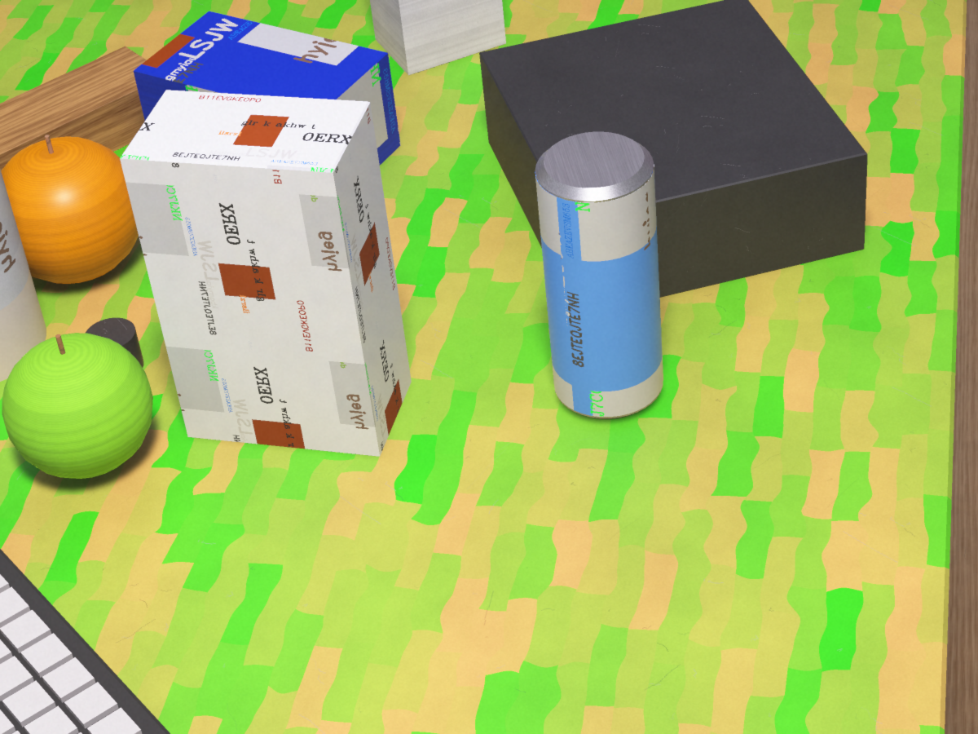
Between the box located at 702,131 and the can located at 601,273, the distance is 16.8 centimetres.
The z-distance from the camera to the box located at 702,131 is 103.8 centimetres.
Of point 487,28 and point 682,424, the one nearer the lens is point 682,424.
